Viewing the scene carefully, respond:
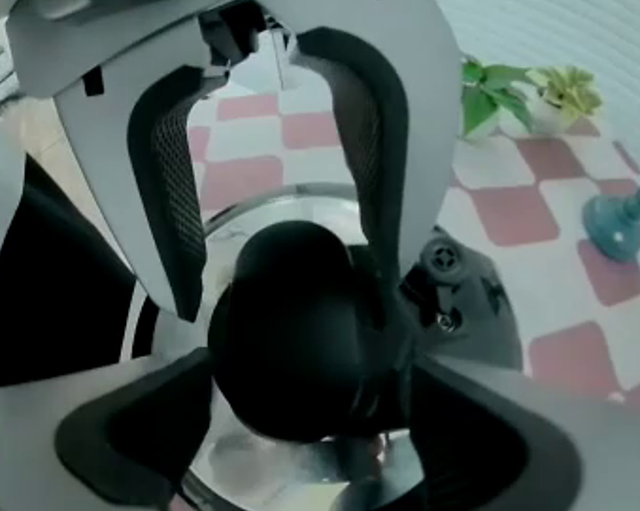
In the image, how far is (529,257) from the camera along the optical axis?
217 mm

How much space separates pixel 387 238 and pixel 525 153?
276mm

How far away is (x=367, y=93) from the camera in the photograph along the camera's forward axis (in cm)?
9.1

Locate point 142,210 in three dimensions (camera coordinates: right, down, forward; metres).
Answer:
(-0.065, -0.015, 0.093)

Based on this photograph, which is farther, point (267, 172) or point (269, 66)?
point (269, 66)

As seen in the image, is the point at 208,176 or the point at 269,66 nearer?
the point at 208,176

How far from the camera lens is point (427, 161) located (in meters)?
0.10

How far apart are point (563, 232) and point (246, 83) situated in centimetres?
107.3

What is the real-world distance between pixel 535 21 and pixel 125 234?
1.924ft

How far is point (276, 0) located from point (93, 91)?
0.224ft

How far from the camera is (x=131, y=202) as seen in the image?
0.09 m

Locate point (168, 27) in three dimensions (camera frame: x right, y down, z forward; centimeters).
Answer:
(-4.6, -6.8, 6.4)

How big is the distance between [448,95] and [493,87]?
8.00 inches

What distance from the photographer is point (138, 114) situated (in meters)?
0.08

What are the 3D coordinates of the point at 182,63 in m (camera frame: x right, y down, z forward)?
(-0.042, -0.058, 0.071)

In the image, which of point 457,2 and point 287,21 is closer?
point 287,21

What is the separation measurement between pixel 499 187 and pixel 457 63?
212 mm

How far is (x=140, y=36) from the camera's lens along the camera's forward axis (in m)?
0.06

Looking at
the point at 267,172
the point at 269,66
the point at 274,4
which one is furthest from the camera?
the point at 269,66

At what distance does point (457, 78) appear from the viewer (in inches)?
3.27

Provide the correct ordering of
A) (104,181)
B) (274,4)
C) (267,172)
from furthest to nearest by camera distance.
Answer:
1. (267,172)
2. (104,181)
3. (274,4)

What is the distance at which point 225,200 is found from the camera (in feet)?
0.85

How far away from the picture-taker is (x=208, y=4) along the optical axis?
61mm
